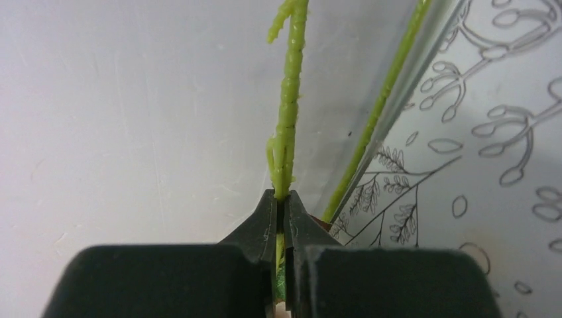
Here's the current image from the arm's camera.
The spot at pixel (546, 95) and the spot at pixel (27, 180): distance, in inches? about 7.8 inches
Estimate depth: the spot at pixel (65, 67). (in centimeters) about 10.5 centimeters
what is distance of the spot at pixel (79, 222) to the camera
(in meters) about 0.164 meters
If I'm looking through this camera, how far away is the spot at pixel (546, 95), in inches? about 2.2 inches
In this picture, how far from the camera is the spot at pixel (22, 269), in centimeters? about 18.8 centimeters
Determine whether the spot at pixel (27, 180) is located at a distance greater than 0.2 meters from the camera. nope
